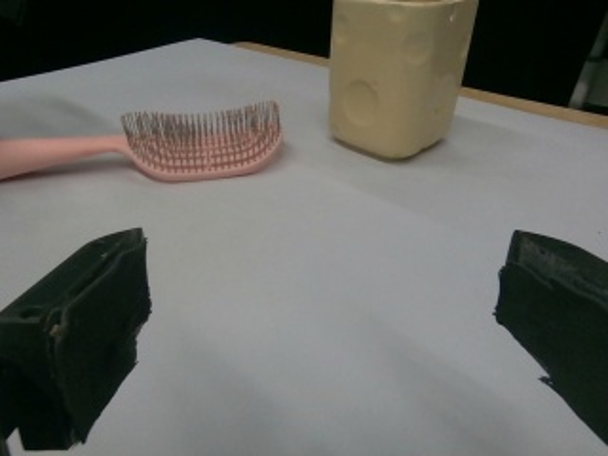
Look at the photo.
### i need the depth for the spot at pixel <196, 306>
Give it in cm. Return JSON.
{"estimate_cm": 19.9}

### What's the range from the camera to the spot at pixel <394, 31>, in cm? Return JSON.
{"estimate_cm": 26.5}

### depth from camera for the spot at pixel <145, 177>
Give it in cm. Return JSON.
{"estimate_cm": 30.0}

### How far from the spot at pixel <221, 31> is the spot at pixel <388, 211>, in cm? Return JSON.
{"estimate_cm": 136.4}

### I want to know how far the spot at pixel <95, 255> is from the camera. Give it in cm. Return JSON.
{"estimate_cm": 7.4}

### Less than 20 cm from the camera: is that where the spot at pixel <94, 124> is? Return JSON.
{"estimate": false}

